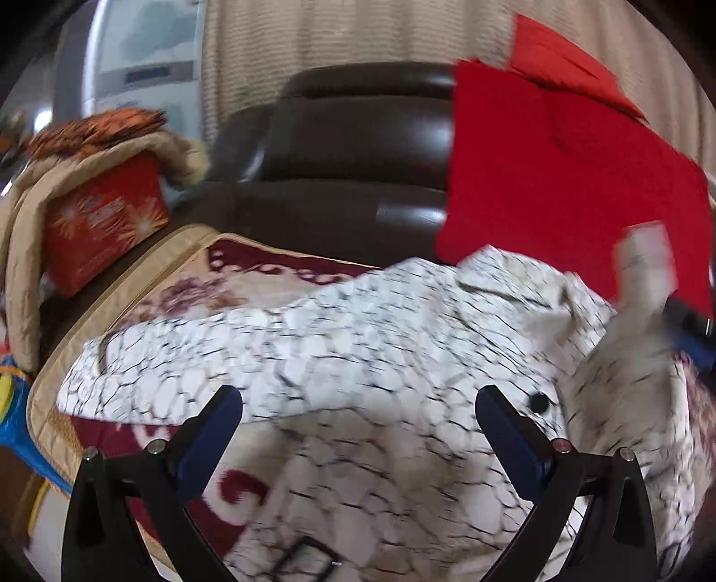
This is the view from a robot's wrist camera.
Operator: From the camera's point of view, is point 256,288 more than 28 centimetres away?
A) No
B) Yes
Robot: B
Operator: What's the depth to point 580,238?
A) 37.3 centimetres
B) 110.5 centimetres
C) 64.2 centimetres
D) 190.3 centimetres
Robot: A
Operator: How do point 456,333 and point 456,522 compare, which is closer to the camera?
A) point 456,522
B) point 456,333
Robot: A
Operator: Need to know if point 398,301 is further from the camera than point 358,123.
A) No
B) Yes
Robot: A
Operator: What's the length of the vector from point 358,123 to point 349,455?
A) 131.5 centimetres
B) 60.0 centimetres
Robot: B
